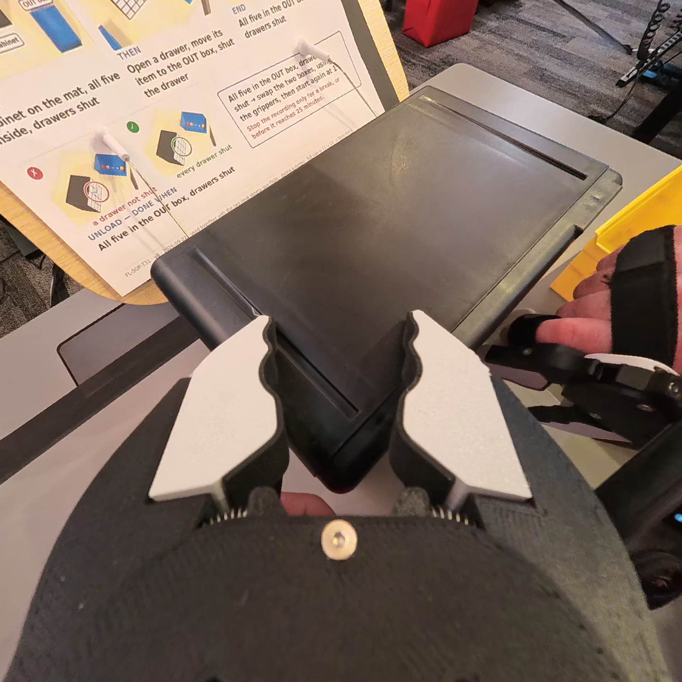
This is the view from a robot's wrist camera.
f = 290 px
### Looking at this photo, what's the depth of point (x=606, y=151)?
about 51.5 cm

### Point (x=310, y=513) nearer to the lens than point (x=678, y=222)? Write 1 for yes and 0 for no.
1

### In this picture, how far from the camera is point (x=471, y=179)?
about 18.3 cm

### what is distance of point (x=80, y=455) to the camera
about 32.2 cm

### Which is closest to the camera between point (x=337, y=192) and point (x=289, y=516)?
point (x=289, y=516)

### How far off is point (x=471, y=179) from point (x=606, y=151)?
about 56.8 cm

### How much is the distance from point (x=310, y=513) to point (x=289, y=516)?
about 27.5 cm

